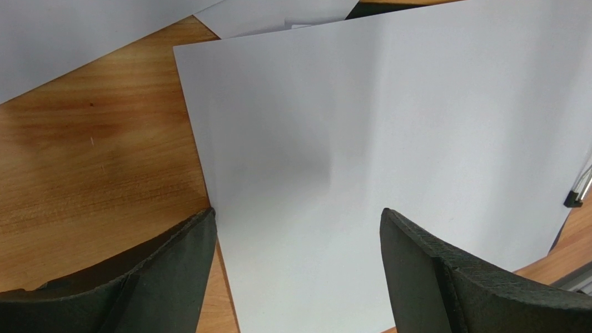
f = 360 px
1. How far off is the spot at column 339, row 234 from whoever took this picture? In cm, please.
I'd estimate 19.7 centimeters.
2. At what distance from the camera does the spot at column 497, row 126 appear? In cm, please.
The spot at column 497, row 126 sits about 22.3 centimeters away.
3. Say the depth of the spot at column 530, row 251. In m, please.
The depth is 0.333 meters.
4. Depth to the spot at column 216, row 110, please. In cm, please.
Close to 13.4 centimeters.
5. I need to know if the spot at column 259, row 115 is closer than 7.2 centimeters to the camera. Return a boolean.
false
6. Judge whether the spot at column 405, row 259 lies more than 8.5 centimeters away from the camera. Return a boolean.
true
